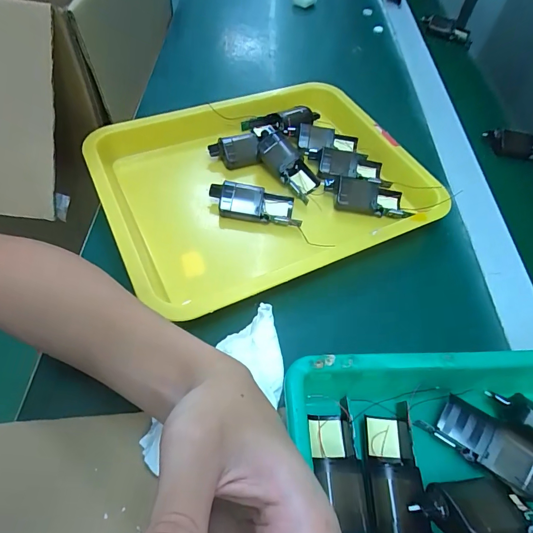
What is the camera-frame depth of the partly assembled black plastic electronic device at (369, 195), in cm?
41.0
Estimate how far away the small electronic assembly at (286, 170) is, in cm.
42.0
